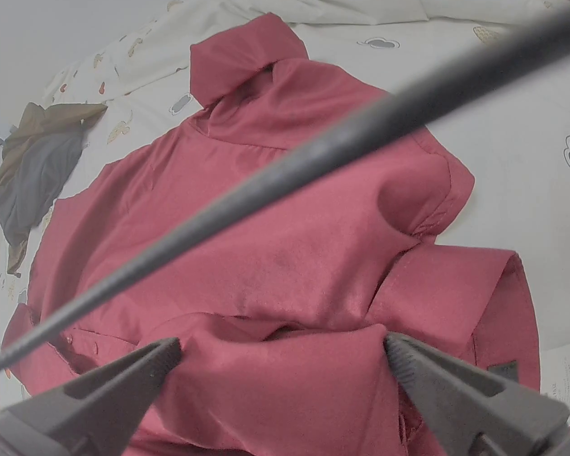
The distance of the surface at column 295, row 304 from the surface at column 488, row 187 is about fifteen centimetres.
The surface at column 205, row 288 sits fifteen centimetres from the camera.
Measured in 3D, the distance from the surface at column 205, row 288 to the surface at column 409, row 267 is twelve centimetres.
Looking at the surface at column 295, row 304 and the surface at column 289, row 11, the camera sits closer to the surface at column 295, row 304.
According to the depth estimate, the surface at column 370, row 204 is nine centimetres from the camera.
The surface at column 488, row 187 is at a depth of thirteen centimetres.
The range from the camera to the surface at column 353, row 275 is eleven centimetres.
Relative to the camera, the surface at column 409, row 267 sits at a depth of eleven centimetres.
